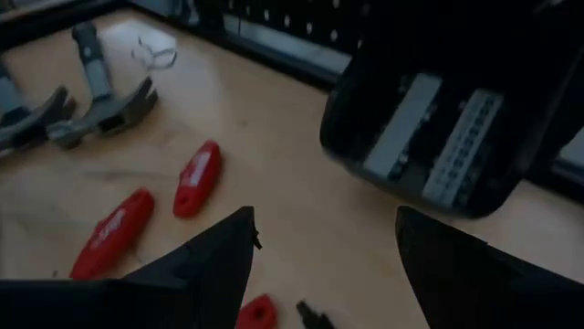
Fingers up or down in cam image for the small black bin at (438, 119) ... Up.
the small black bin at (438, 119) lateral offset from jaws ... Right: 3.3 inches.
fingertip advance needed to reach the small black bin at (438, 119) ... 3.7 inches.
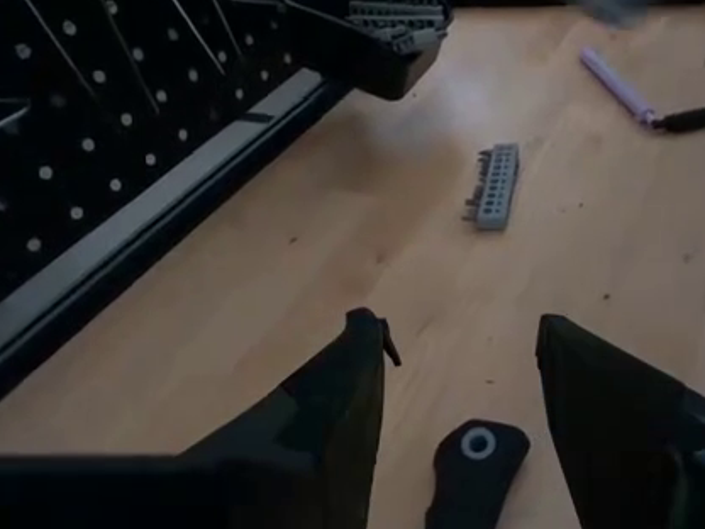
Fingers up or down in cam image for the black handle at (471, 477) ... Down.
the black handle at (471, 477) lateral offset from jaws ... Right: 0.6 inches.
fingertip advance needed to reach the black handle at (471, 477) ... 3.2 inches.
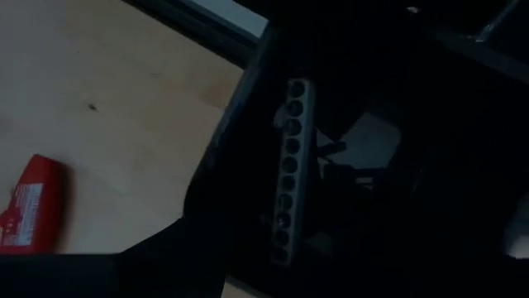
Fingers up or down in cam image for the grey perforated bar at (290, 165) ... Up.
